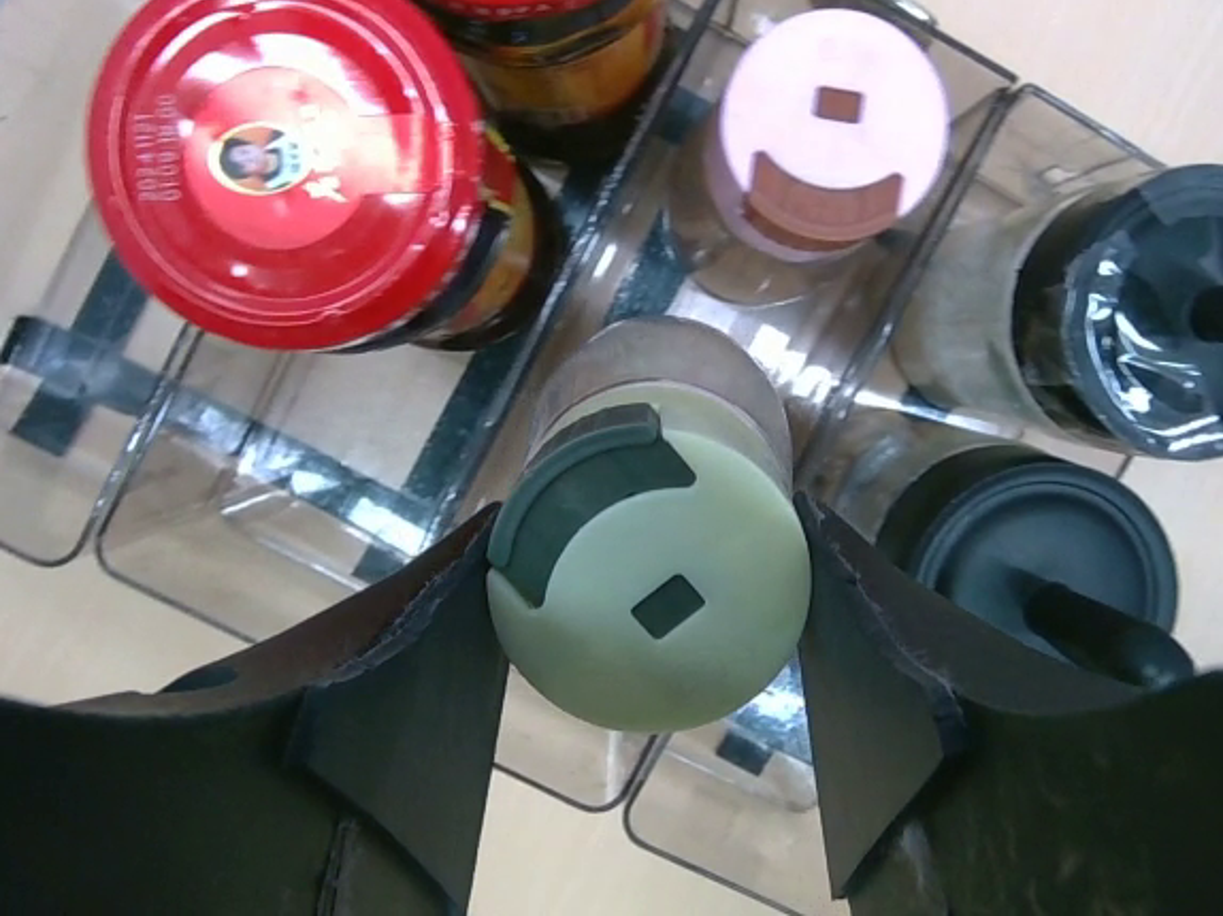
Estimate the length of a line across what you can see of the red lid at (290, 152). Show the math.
Actual span ≈ 6.5 cm
Edge pixels: (88, 152), (484, 152)
Apparent span = 484 - 88 = 396 px
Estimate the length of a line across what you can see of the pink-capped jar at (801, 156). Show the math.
Actual span ≈ 4.3 cm
Edge pixels: (733, 74), (870, 240)
Apparent span = √((870 - 733)² + (240 - 74)²) = 215 px
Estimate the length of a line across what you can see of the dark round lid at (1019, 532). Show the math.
Actual span ≈ 5.9 cm
Edge pixels: (923, 477), (1173, 621)
Apparent span = √((1173 - 923)² + (621 - 477)²) = 289 px
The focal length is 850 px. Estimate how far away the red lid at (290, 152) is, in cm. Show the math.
Depth = focal length · actual span / apparent span = 850 · 6.5 / 396 = 14.0 cm
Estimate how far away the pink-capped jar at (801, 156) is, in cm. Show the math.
Depth = focal length · actual span / apparent span = 850 · 4.3 / 215 = 17.0 cm
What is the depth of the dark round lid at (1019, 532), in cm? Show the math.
Depth = focal length · actual span / apparent span = 850 · 5.9 / 289 = 17.4 cm
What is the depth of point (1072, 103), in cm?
28.0
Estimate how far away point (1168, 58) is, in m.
0.280
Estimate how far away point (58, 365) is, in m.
0.269
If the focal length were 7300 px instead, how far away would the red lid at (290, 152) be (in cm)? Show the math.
Depth = focal length · actual span / apparent span = 7300 · 6.5 / 396 = 119.8 cm
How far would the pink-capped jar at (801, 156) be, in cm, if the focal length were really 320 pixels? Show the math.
Depth = focal length · actual span / apparent span = 320 · 4.3 / 215 = 6.4 cm
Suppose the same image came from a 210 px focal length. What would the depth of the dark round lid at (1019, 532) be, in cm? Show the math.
Depth = focal length · actual span / apparent span = 210 · 5.9 / 289 = 4.3 cm
